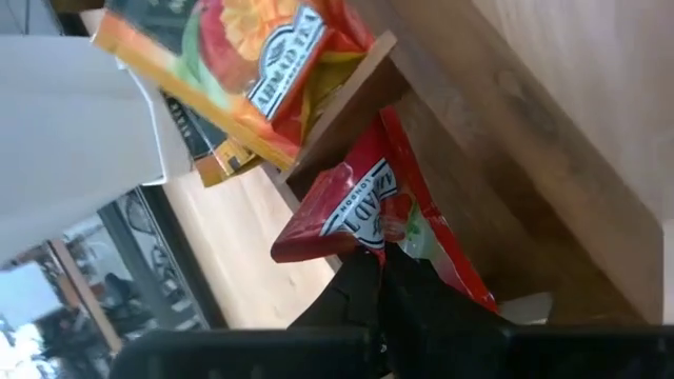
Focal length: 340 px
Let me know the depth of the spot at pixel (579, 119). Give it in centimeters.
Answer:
10.1cm
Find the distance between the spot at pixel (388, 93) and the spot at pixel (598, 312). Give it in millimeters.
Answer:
107mm
